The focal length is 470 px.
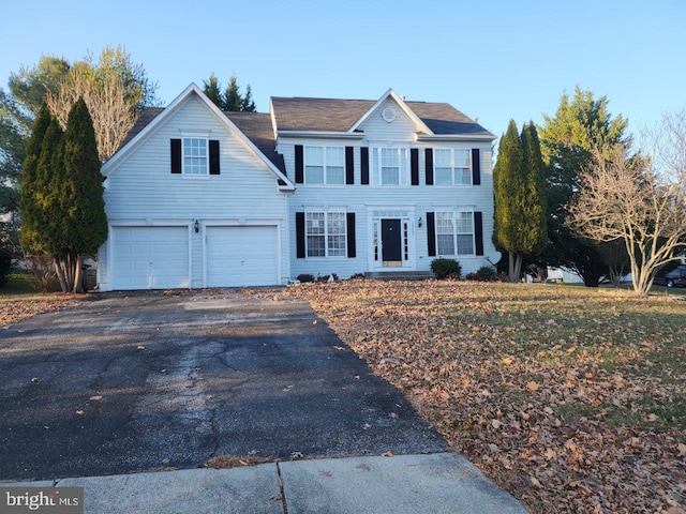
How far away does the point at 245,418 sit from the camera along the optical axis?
480cm

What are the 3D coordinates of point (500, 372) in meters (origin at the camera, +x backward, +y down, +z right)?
(-6.16, 1.52, 2.07)

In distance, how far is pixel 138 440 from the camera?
429 centimetres

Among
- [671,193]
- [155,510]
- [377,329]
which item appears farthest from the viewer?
[671,193]

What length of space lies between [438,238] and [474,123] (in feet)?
18.3

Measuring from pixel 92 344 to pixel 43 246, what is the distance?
7.98 metres

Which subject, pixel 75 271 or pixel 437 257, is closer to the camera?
pixel 75 271

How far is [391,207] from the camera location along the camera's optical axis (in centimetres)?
1912

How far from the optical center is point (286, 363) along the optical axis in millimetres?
6680

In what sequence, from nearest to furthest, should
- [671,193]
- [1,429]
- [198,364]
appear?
[1,429]
[198,364]
[671,193]

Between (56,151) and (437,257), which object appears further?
(437,257)

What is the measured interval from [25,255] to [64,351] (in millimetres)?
12200

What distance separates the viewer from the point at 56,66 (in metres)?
29.1

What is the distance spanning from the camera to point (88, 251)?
563 inches

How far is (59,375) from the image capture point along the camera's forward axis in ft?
20.1

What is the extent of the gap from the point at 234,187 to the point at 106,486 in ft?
46.0

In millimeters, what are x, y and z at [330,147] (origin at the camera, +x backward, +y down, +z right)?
(-18859, -4424, -496)

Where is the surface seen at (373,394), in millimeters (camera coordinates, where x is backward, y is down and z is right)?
(-5539, 1629, 361)

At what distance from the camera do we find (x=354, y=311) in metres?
10.4

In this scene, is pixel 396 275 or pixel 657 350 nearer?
pixel 657 350

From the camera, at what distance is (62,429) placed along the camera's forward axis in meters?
4.53

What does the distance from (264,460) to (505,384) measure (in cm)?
319

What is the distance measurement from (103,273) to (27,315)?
520cm
